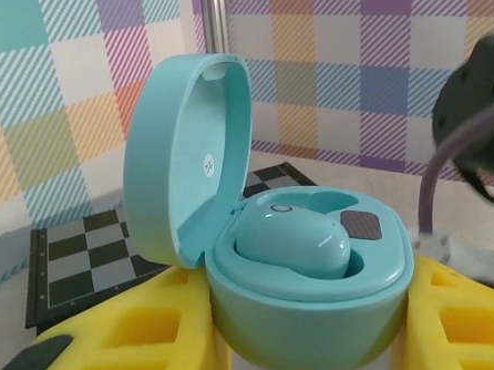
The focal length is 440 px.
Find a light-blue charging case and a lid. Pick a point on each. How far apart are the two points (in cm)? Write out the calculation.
Light-blue charging case: at (297, 325), depth ≈ 6.5 cm
Lid: at (186, 158), depth ≈ 8.8 cm
Offset in the image plane ≈ 3.2 cm
Depth offset = 8.8 - 6.5 = 2.3 cm
Distance = sqrt(offset in the image plane^2 + depth offset^2) = sqrt(3.2^2 + 2.3^2) = 3.9 cm
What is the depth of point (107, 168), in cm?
67.9
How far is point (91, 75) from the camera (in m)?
0.636
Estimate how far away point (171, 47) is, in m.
0.786
